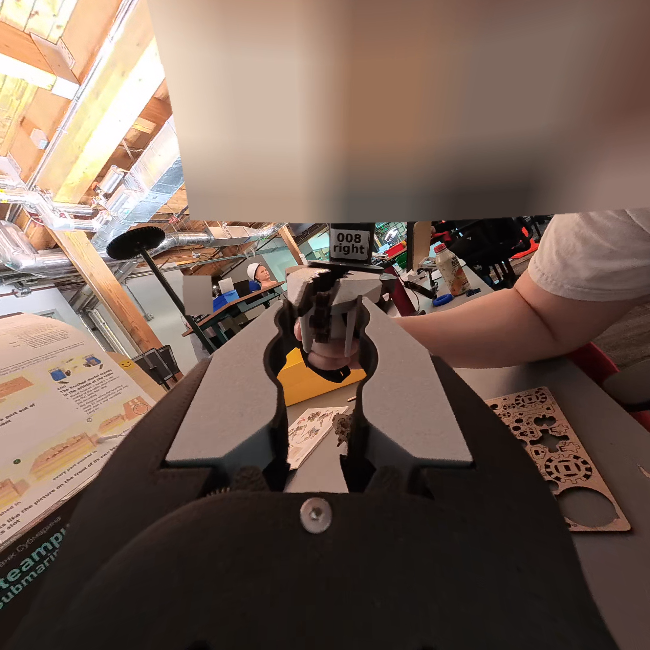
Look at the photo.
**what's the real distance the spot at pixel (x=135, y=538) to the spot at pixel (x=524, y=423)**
Around 0.342 m.

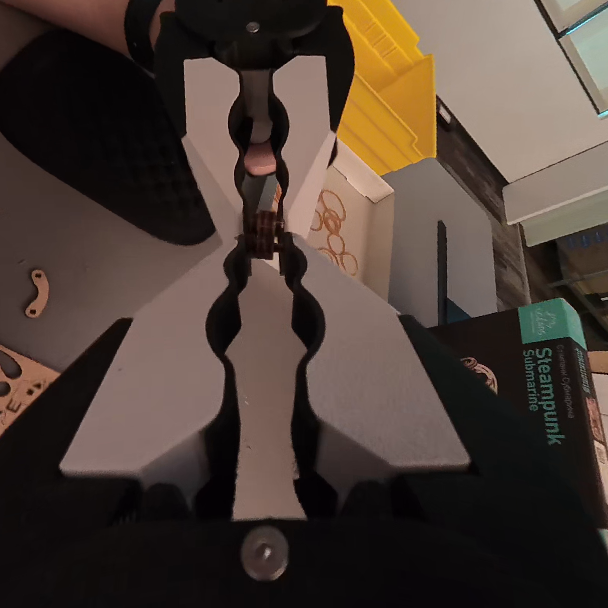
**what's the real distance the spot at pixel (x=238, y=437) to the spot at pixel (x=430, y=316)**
Around 0.361 m.

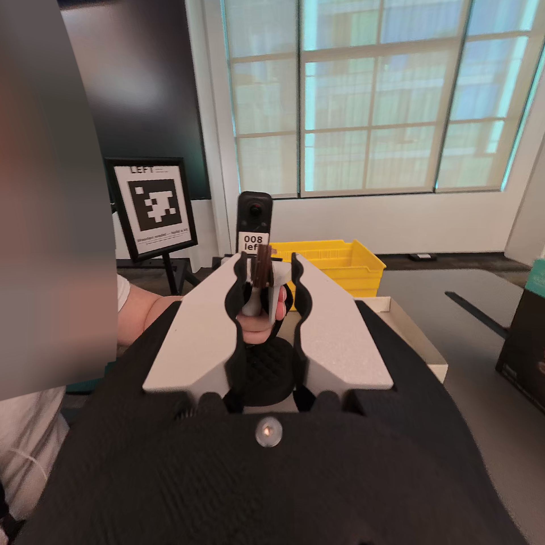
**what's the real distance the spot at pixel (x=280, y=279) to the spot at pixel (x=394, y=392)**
Around 0.114 m.

